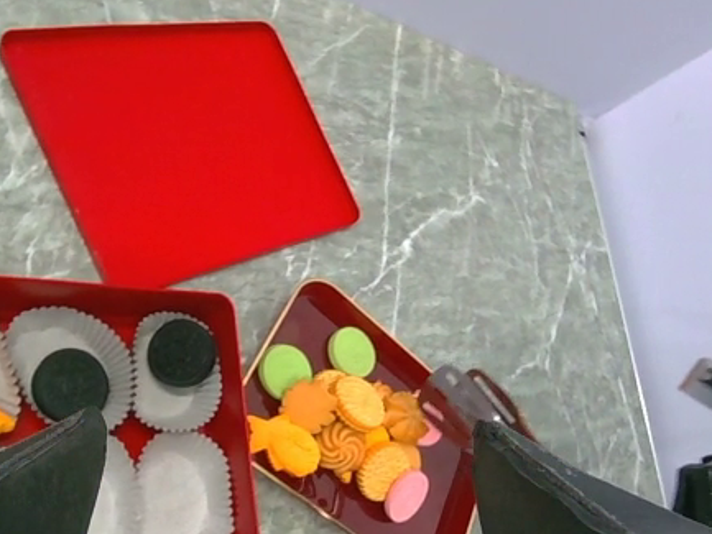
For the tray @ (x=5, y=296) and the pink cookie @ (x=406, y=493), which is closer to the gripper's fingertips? the tray
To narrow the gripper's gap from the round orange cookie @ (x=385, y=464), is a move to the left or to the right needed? right
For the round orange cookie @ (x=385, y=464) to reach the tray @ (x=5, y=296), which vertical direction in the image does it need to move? up
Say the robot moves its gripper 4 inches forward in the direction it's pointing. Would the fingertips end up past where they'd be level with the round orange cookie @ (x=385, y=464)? no
